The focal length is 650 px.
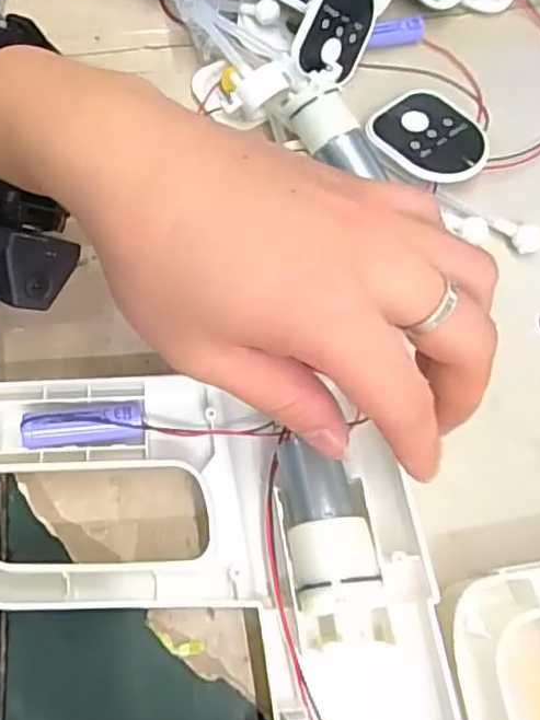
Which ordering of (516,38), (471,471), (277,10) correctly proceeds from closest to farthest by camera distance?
(471,471), (277,10), (516,38)

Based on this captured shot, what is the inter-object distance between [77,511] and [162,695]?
0.245 feet

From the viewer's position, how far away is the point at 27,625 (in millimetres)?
269

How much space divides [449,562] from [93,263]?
20.2 cm

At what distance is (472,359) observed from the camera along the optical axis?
0.21 m

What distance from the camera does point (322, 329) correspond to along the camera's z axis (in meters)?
0.18

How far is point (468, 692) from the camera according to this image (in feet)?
0.88

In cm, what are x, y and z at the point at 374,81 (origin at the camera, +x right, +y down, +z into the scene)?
(5.9, -16.2, 37.2)

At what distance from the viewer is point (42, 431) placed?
0.26m

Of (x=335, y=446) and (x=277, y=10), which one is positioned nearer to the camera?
(x=335, y=446)

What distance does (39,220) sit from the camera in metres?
0.24

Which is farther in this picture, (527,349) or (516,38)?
(516,38)

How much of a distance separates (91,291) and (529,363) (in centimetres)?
20.5

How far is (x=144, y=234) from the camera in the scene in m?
0.17

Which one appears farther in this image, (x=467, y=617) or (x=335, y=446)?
(x=467, y=617)

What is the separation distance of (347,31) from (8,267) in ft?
0.76

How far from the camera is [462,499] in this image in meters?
0.30

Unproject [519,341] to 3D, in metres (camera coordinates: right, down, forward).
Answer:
(0.110, -0.012, 0.328)

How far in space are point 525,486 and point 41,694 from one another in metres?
0.21

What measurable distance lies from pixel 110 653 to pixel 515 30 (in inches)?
15.55

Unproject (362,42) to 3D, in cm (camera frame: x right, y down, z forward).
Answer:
(5.1, -18.0, 35.8)

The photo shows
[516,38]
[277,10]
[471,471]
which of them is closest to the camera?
[471,471]

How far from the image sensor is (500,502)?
30.6 cm
